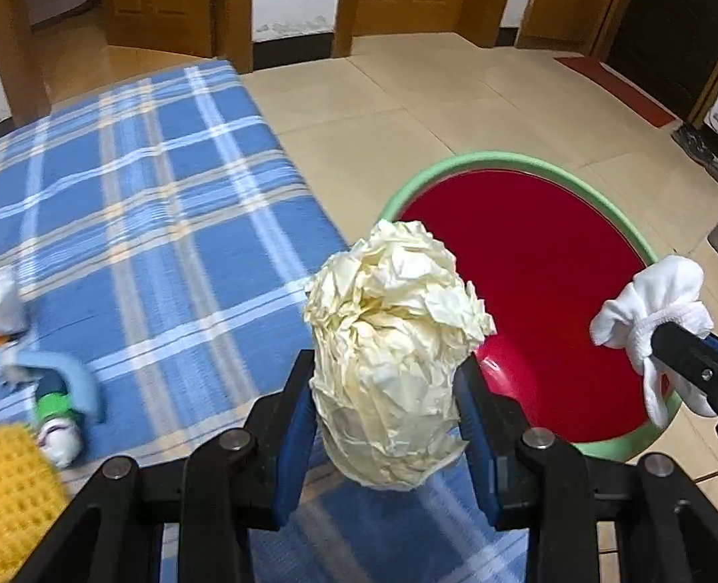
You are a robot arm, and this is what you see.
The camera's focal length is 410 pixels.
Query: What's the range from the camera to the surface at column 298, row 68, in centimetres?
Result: 146.9 cm
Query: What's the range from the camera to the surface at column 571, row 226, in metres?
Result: 0.323 m
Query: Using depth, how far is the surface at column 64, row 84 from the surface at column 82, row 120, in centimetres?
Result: 179.2 cm
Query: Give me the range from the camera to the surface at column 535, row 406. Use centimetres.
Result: 41.6 cm
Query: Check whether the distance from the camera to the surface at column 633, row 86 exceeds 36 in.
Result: yes
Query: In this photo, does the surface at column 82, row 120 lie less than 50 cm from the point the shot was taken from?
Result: yes
